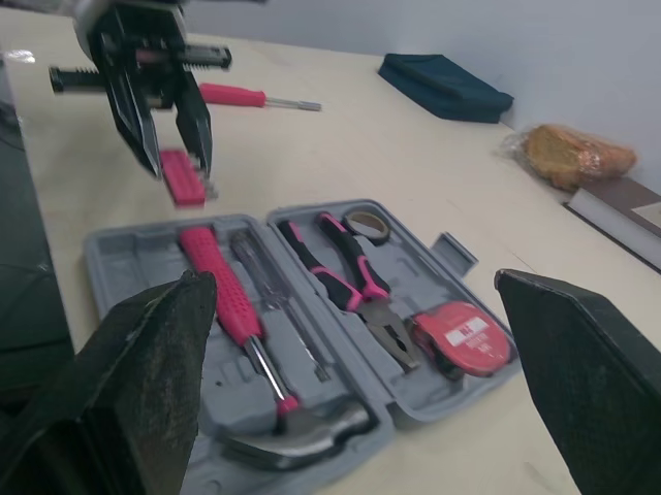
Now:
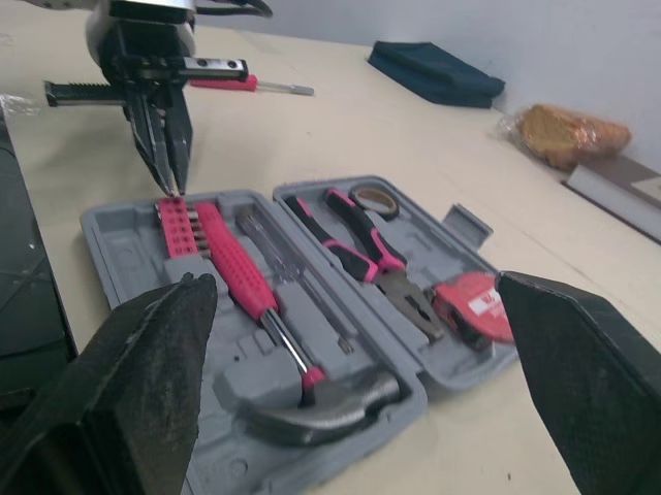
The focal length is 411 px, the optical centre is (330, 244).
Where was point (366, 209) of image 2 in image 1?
[356, 235]
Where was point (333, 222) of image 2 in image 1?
[324, 246]
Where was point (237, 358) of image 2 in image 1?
[219, 383]
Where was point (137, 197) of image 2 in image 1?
[138, 221]
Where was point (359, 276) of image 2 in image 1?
[342, 305]
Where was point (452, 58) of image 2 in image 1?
[463, 72]
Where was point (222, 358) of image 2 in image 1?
[206, 383]
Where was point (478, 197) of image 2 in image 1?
[474, 220]
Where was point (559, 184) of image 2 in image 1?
[560, 206]
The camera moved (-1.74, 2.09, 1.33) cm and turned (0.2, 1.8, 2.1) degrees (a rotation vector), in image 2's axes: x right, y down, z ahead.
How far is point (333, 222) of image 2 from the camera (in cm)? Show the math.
In image 1: (324, 246)
Lens distortion: small
Without the rotation = (324, 246) rotated by (-0.2, -1.8, -2.1) degrees = (311, 248)
Disparity in y = 248 - 222 = 26 px
Pixels from centre = 248 - 244 = 4 px
Depth = (focal length × move down - pixels from centre × move ahead) / disparity = (411 × 2.09 - 4 × 1.33) / 26 = (858.99 - 5.32) / 26 = 853.67 / 26 = 32.8 cm
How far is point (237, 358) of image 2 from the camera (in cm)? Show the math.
In image 1: (219, 383)
Lens distortion: small
Without the rotation = (219, 383) rotated by (-0.2, -1.8, -2.1) degrees = (210, 390)
Disparity in y = 390 - 358 = 32 px
Pixels from centre = 390 - 244 = 146 px
Depth = (focal length × move down - pixels from centre × move ahead) / disparity = (411 × 2.09 - 146 × 1.33) / 32 = (858.99 - 194.18) / 32 = 664.81 / 32 = 20.8 cm
